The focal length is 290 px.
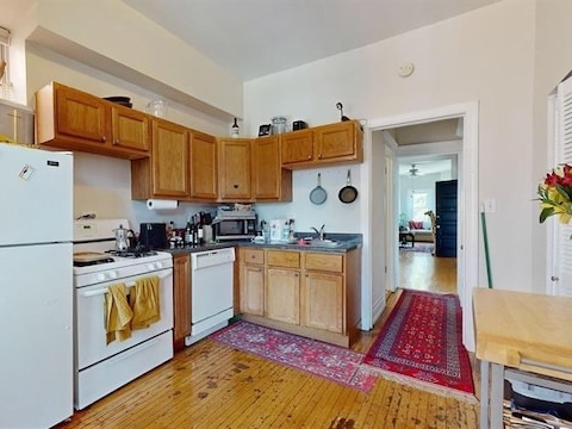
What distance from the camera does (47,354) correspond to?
1536mm

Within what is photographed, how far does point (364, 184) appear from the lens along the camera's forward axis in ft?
10.7

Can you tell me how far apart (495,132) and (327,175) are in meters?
1.55

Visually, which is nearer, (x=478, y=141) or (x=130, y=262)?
(x=130, y=262)

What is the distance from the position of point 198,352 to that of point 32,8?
2908mm

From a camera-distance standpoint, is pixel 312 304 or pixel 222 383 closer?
pixel 222 383

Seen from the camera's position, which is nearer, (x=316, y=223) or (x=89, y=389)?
(x=89, y=389)

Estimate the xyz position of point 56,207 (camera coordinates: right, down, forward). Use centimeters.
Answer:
(-133, -4, 159)

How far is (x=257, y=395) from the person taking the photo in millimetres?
2033

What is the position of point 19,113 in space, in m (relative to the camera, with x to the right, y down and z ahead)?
(-1.86, -0.70, 1.88)

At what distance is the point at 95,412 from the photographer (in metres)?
1.76

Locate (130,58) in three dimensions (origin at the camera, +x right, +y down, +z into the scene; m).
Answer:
(-1.39, -1.38, 2.49)

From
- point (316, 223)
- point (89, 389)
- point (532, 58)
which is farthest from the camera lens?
point (316, 223)

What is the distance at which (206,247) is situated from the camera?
285 centimetres

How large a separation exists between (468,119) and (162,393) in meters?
3.33

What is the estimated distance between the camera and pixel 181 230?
316 cm

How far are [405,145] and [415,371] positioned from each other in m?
3.52

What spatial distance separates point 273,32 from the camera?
2.89 meters

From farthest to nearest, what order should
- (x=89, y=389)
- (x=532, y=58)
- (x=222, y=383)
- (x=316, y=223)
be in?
(x=316, y=223) → (x=532, y=58) → (x=222, y=383) → (x=89, y=389)

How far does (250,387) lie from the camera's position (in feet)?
6.91

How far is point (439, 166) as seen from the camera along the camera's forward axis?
10.1 meters

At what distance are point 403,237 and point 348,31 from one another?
8.65 metres

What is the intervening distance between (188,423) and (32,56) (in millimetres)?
2801
